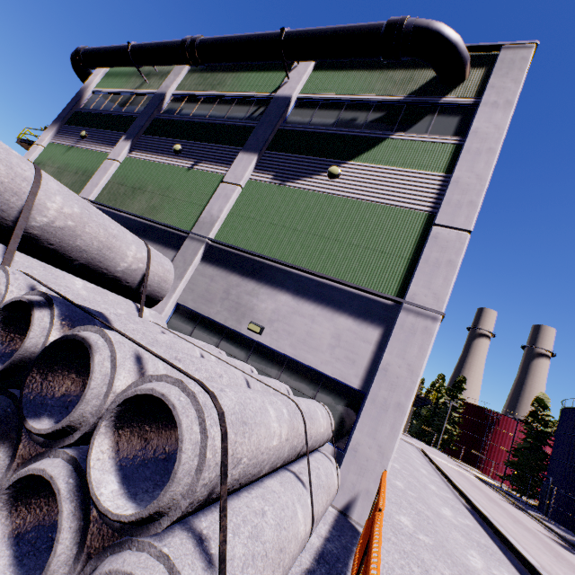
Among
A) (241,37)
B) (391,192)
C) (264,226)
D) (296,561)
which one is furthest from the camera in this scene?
(241,37)

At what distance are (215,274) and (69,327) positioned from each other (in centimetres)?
707

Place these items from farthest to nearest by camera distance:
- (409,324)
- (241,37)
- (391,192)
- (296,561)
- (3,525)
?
1. (241,37)
2. (391,192)
3. (409,324)
4. (296,561)
5. (3,525)

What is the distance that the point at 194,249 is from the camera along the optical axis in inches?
418

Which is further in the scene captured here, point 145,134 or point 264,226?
point 145,134

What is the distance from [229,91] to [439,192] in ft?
38.1

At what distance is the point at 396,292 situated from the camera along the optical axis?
7.95 metres

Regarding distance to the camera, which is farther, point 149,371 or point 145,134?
point 145,134

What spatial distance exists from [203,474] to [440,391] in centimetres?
7954

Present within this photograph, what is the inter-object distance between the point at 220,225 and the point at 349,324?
244 inches

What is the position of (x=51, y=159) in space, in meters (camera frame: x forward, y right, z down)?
(17.31, -14.20, -7.71)

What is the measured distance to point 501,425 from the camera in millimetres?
57844

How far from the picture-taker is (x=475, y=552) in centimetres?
908

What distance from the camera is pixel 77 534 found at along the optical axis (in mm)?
2037

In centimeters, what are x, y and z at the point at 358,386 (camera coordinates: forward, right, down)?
(734, 180, 253)

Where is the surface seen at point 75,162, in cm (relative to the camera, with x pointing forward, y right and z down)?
(1631, -1206, -711)

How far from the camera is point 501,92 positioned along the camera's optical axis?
9.13 metres

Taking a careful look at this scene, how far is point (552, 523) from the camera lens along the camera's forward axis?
26828mm

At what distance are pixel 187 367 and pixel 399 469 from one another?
1644 centimetres

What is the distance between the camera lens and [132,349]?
9.23 ft

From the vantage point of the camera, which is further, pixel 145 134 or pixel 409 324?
pixel 145 134

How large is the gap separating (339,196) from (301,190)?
1.45 metres

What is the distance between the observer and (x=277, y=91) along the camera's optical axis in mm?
13094
